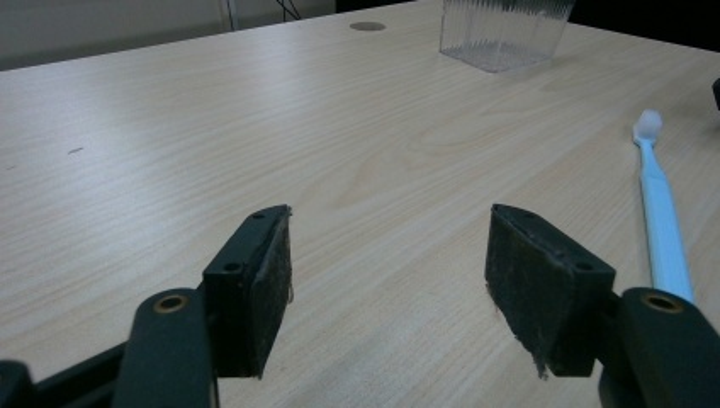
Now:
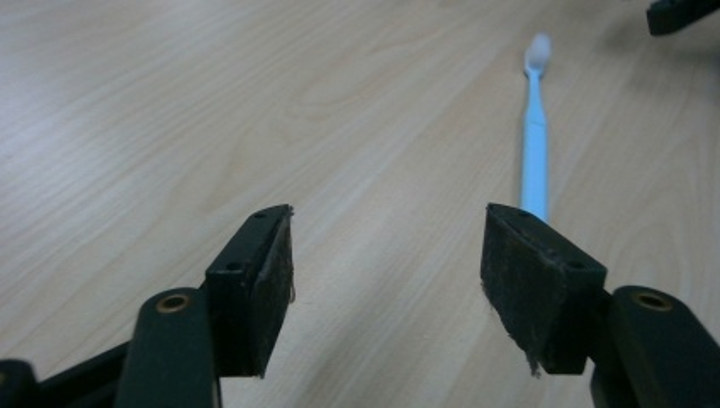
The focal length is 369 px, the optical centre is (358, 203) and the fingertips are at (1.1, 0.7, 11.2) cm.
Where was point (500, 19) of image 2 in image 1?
[602, 103]
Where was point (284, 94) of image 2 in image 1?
[405, 134]
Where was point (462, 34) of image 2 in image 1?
[567, 110]
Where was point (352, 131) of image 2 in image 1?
[469, 167]
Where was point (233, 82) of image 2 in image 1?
[360, 122]
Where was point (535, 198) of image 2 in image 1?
[667, 242]
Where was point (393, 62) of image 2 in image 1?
[503, 122]
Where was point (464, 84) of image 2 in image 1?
[574, 144]
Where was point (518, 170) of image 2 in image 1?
[642, 216]
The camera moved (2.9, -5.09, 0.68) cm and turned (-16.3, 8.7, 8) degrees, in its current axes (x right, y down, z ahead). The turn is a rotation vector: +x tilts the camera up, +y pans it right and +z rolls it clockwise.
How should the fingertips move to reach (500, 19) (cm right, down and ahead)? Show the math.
Same point in image 1: (602, 103)
Lens distortion: small
Without the rotation = (602, 103) rotated by (16.3, -8.7, -8) degrees = (531, -40)
Shift in y = -40 - 19 = -59 px
Pixels from centre = -40 - 203 = -243 px
Depth = (focal length × move down - pixels from centre × move ahead) / shift = (369 × (-5.09) - (-243) × 0.68) / (-59) = (-1878.21 - (-165.24)) / (-59) = -1712.97 / (-59) = 29.0 cm
Right of the camera ≈ 11.2 cm
Down from the camera ≈ -14.6 cm
Offset = (right, down, depth) - fingertips = (11.2, -14.6, 29.0) - (1.1, 0.7, 11.2) = (10.1, -15.3, 17.8) cm
If I closed now, would that point be between the fingertips? no
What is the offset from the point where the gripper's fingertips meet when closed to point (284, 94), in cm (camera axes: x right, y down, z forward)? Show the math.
Same point in image 1: (405, 134)
Lens distortion: small
Without the rotation = (405, 134) rotated by (16.3, -8.7, -8) degrees = (332, 14)
Shift in y = 14 - 94 = -80 px
Pixels from centre = 14 - 203 = -189 px
Depth = (focal length × move down - pixels from centre × move ahead) / shift = (369 × (-5.09) - (-189) × 0.68) / (-80) = (-1878.21 - (-128.52)) / (-80) = -1749.69 / (-80) = 21.9 cm
Right of the camera = (x - centre x) × depth / focal length = (284 - 358) × 21.9 / 369 = -4.4 cm
Down from the camera = (y - centre y) × depth / focal length = (94 - 203) × 21.9 / 369 = -6.5 cm
Offset = (right, down, depth) - fingertips = (-4.4, -6.5, 21.9) - (1.1, 0.7, 11.2) = (-5.5, -7.2, 10.7) cm
If I closed now, would that point be between the fingertips? no
